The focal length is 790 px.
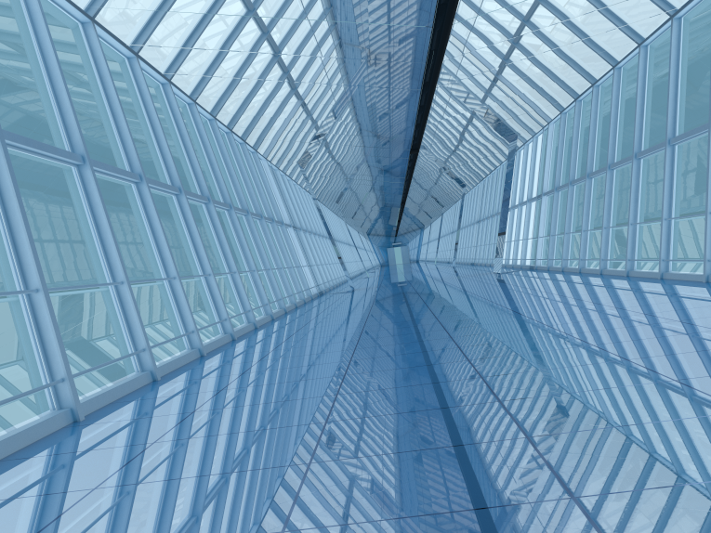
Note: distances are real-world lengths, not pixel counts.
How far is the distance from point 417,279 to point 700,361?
2596 centimetres

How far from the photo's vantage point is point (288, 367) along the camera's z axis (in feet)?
26.4

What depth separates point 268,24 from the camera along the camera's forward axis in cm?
997

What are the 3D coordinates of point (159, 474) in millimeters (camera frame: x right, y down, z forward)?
(-947, 944, 4293)

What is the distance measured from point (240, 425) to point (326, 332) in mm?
6195

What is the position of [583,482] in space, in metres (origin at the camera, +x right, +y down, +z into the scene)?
(0.83, 0.74, 3.27)

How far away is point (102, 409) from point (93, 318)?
21179 mm

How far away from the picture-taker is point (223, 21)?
32.8ft

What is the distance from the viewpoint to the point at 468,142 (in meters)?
23.8

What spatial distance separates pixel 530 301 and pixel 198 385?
21.4 ft

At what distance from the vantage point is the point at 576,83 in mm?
18562

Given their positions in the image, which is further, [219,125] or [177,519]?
[219,125]

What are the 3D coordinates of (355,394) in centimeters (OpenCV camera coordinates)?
(0, 82, 596)

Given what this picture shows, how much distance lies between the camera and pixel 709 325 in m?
7.22

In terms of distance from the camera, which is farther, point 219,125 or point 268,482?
point 219,125

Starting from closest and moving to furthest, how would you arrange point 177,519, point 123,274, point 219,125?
point 177,519, point 123,274, point 219,125

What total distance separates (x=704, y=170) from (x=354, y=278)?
21.2m

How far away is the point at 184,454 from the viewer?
15.3 feet

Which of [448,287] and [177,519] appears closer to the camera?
[177,519]

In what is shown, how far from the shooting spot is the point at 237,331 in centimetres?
1287

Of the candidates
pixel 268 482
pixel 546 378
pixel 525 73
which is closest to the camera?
pixel 268 482

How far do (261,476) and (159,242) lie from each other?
22.3ft

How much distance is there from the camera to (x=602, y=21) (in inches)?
487
